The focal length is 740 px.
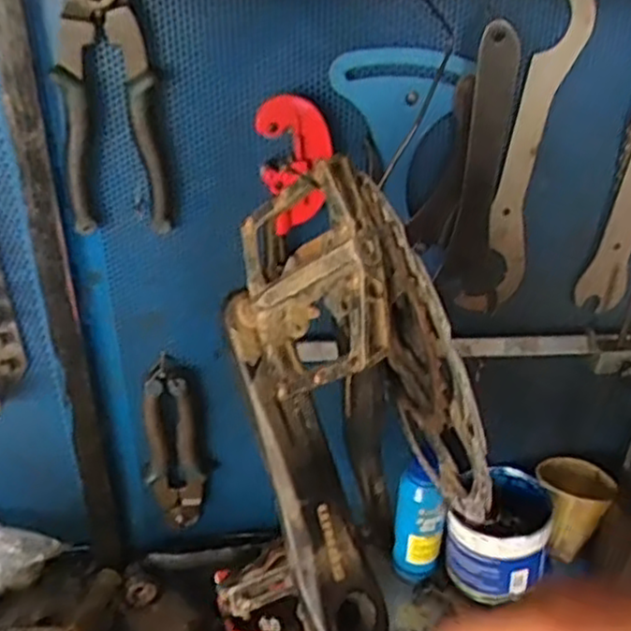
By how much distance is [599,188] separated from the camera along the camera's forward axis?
0.63m

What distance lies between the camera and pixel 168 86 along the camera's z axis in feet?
1.77

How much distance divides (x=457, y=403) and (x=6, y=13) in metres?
0.38

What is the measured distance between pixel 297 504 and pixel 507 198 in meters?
0.35

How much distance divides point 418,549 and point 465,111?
0.41 meters

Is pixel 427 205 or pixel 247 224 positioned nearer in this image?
pixel 247 224

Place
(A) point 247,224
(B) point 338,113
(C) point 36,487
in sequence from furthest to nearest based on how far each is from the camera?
(C) point 36,487
(B) point 338,113
(A) point 247,224

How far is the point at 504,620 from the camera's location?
0.39 meters

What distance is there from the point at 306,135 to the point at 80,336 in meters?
0.25

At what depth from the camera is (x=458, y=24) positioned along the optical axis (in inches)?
21.35

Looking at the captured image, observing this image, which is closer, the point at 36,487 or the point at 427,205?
the point at 427,205

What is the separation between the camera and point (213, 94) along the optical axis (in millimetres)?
550

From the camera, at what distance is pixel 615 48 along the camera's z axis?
58.8 cm

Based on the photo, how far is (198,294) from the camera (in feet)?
2.06

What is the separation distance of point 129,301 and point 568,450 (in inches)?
18.44

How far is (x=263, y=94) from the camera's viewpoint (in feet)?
1.81

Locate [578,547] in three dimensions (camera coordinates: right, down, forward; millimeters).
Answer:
(272, 240, 753)

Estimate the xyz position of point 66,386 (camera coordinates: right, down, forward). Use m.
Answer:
(-0.211, 0.060, 0.640)

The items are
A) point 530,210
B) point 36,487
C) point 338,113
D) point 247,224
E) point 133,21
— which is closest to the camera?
point 247,224

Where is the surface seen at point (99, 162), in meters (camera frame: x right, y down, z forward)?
(-0.158, -0.112, 0.558)

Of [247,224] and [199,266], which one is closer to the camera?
[247,224]

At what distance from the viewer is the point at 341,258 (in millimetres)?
328

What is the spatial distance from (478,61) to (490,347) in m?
0.25
